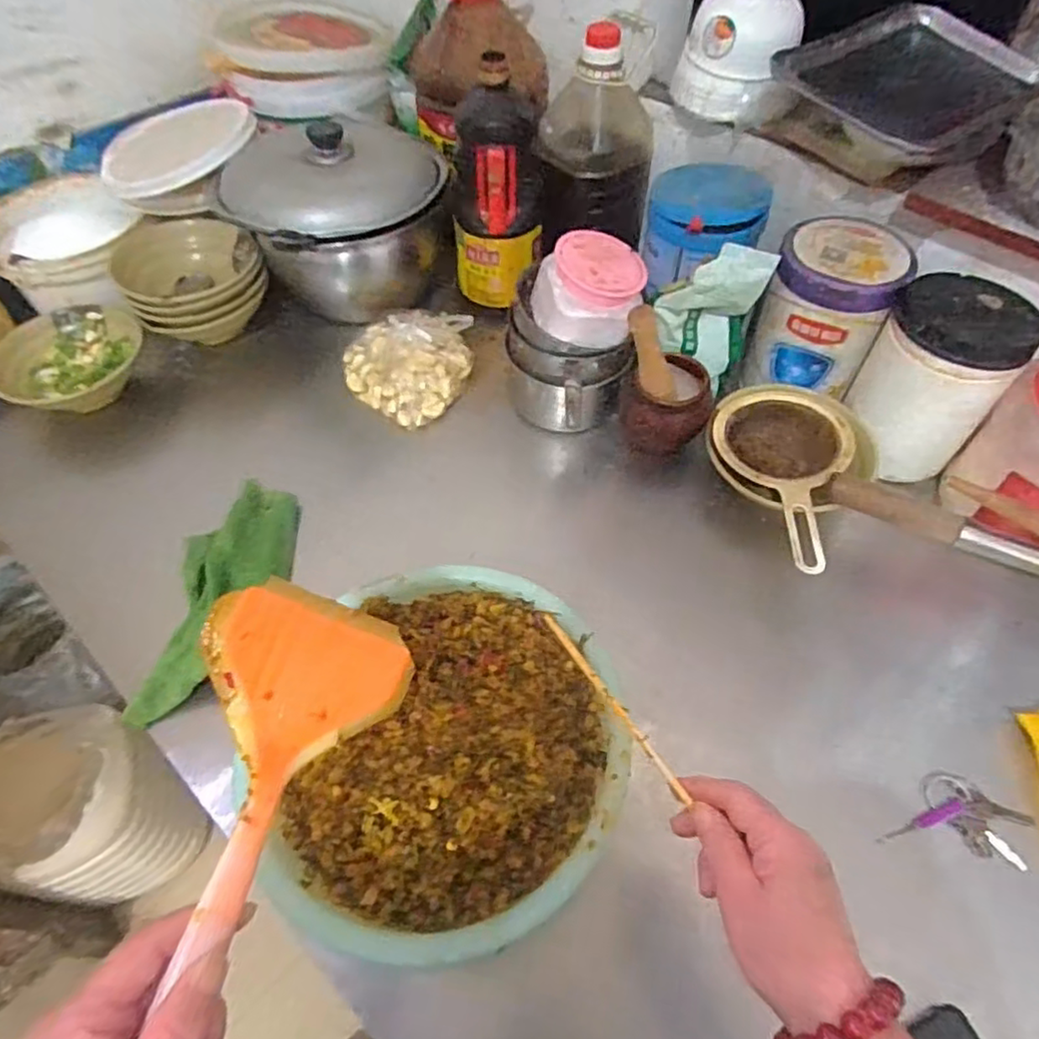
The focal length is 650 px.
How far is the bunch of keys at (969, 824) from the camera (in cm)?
52.7
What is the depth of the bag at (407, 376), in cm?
79.2
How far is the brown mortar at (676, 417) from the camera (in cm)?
70.9
